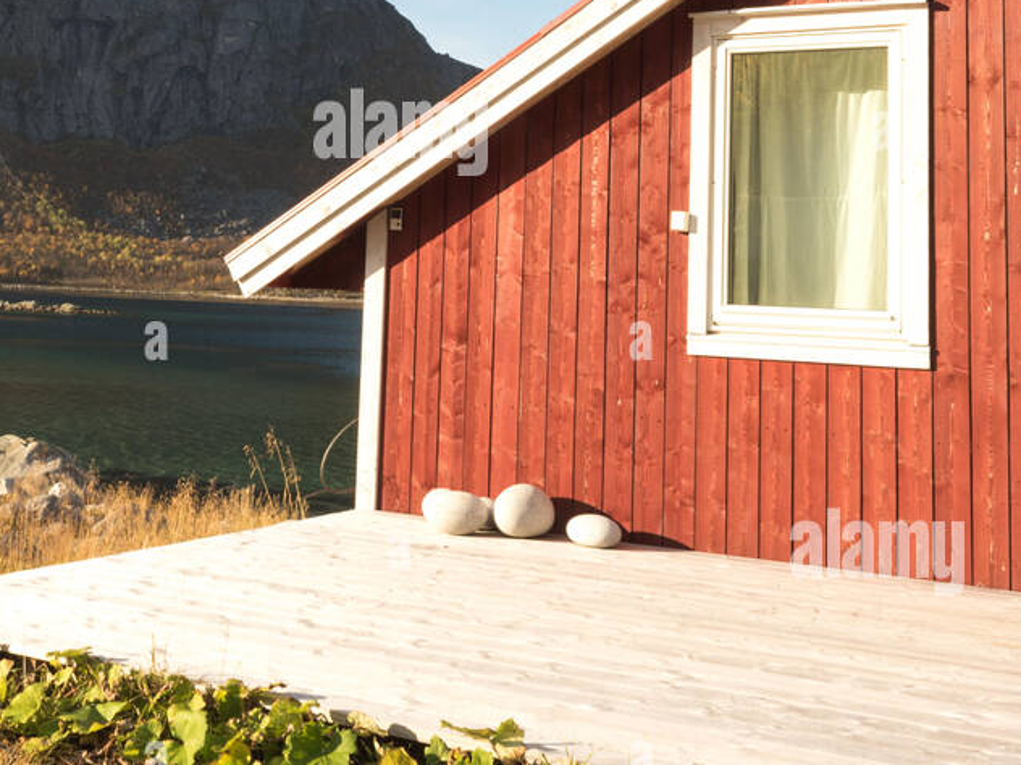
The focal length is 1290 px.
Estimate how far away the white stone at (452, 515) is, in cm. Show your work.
Endpoints: (421, 507), (491, 517)
True span: about 40.7 cm
Span in pixels = sqrt((491 - 421)^2 + (517 - 507)^2) = 71 px
Distance = focal length * true span / span in pixels = 1290 * 40.7 / 71 = 739.5 cm
